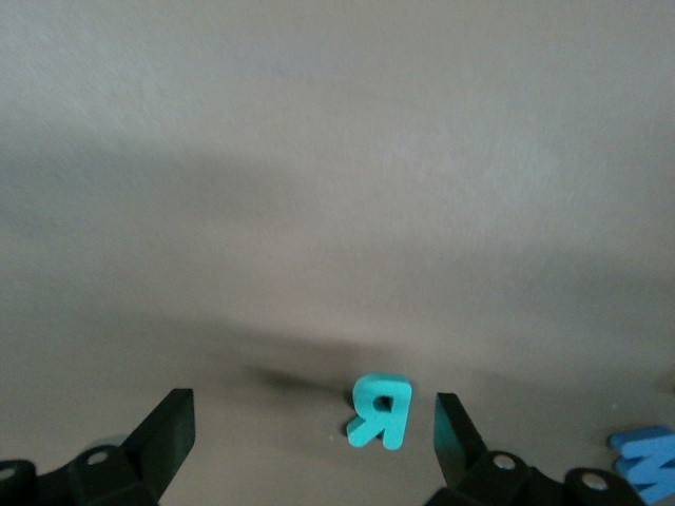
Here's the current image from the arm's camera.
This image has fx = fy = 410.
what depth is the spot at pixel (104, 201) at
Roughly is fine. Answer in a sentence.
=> The spot at pixel (104, 201) appears at a camera distance of 17 centimetres.
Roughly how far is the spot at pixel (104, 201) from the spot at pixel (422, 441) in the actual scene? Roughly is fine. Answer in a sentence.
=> The vector from the spot at pixel (104, 201) to the spot at pixel (422, 441) has a length of 18 centimetres.
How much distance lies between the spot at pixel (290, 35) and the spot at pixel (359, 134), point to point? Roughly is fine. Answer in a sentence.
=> From the spot at pixel (290, 35) to the spot at pixel (359, 134) it is 5 centimetres.
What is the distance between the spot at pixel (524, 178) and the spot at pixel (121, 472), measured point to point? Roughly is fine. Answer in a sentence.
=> Taking depth into account, the spot at pixel (524, 178) and the spot at pixel (121, 472) are 18 centimetres apart.
